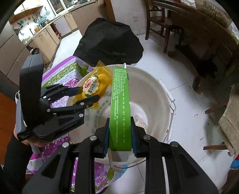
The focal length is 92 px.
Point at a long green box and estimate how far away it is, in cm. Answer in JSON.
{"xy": [120, 104], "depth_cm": 11.6}
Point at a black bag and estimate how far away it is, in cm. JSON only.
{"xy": [109, 40], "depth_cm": 85.2}
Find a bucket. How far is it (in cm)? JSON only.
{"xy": [157, 92], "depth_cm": 20.7}
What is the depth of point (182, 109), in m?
0.67
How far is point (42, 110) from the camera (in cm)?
9.1
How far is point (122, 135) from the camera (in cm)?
9.2
